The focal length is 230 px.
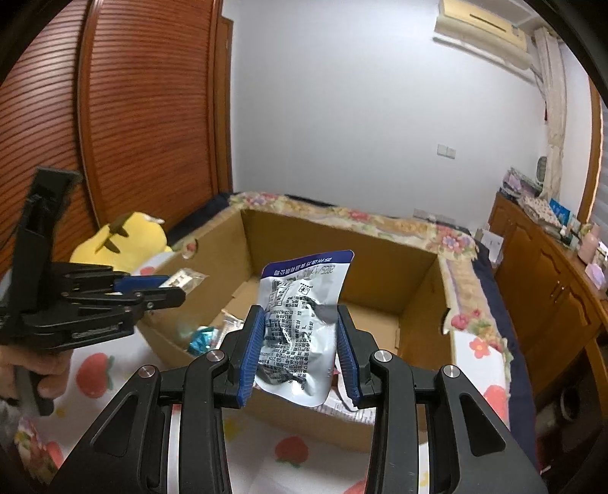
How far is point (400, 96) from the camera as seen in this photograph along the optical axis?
1413mm

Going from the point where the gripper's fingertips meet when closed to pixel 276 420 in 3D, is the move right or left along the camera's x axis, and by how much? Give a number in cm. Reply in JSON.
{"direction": "left", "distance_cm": 2.1}

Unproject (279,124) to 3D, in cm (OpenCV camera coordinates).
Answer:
(-15.9, -112.8, 186.0)

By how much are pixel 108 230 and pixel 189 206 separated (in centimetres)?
52.4

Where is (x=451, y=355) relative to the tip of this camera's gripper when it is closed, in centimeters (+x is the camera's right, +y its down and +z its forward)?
(12.7, 4.9, 2.0)

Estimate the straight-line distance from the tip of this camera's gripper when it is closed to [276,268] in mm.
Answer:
33

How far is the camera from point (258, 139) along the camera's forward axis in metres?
1.996

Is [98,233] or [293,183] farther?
[293,183]

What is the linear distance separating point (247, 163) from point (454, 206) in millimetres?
1998

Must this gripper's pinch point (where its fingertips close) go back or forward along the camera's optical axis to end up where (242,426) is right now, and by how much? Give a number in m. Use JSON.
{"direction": "forward", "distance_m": 0.068}

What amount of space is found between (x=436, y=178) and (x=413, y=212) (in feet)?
1.267

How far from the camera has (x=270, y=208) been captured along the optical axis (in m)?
1.259

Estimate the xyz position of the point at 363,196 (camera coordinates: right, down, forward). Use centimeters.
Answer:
(58.6, -48.9, 198.2)

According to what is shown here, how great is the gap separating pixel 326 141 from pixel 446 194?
114.6cm

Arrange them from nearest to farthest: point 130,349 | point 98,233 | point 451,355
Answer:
point 451,355, point 130,349, point 98,233

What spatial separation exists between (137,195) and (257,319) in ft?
2.987

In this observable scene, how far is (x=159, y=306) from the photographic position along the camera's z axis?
0.166 meters

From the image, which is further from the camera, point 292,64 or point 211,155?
point 292,64

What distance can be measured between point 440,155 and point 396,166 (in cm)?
40.0

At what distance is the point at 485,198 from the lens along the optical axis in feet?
5.080

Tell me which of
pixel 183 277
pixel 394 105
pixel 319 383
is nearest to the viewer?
pixel 319 383

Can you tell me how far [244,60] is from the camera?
157.9cm

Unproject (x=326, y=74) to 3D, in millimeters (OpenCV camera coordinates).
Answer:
(235, -1441, 1495)

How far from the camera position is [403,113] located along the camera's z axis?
1481mm

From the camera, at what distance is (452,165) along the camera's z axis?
60.78 inches

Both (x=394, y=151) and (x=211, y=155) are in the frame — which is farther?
(x=394, y=151)

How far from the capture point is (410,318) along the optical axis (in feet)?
0.957
